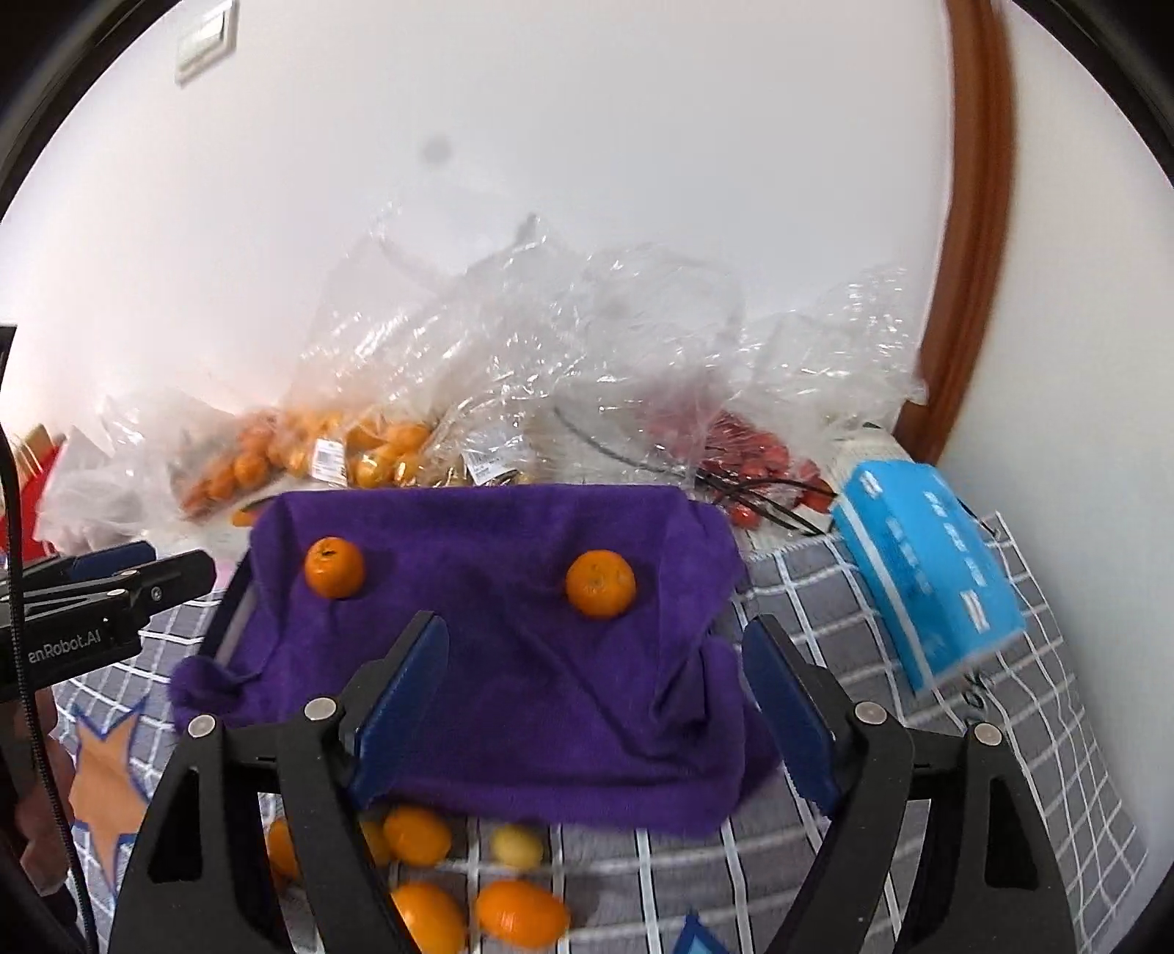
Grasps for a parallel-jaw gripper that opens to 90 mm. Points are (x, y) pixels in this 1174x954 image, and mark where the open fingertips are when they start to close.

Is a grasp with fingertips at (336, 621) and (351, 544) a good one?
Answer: Yes

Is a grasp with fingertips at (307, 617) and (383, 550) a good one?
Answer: Yes

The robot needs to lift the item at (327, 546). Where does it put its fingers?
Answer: [[304, 579], [384, 569]]

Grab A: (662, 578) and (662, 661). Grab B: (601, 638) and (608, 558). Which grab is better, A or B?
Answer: B

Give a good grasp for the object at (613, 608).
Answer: [[558, 572], [653, 605]]

